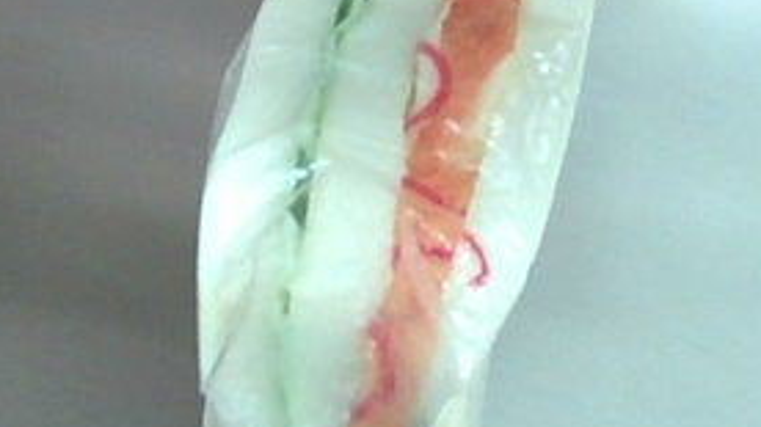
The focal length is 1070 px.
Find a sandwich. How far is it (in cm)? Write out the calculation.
Position in the image: (403, 155)
Endpoints: (200, 235), (515, 305)
Size in pixels = sqrt((515 - 200)^2 + (305 - 235)^2) = 323 px
True size: about 4.1 cm
Depth = focal length * true size / size in pixels = 1070 * 4.1 / 323 = 13.6 cm
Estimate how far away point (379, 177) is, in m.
0.136
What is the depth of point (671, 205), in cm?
28.8
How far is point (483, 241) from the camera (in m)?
0.137
